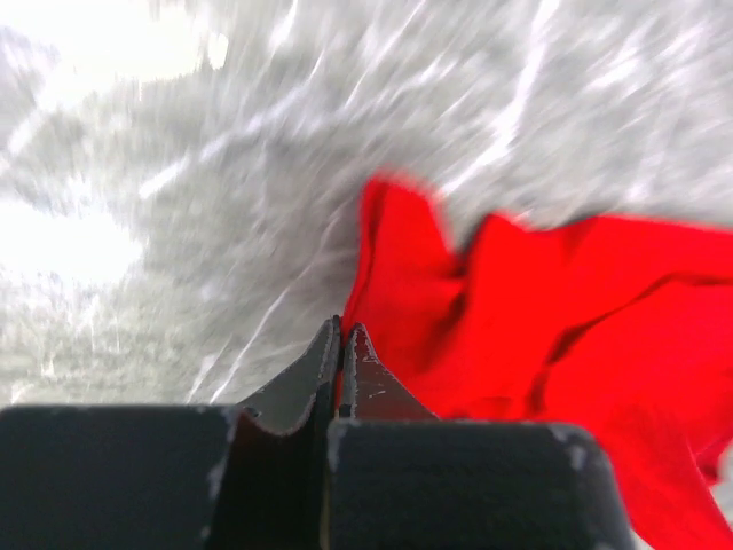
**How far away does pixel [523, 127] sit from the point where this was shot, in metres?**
0.237

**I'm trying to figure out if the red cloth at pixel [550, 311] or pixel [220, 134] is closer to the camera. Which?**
pixel [220, 134]

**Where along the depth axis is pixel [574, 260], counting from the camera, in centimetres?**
26.2

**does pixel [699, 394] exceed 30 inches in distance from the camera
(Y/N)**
N

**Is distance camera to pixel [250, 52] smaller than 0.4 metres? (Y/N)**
Y

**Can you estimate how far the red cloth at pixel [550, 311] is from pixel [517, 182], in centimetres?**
8.0

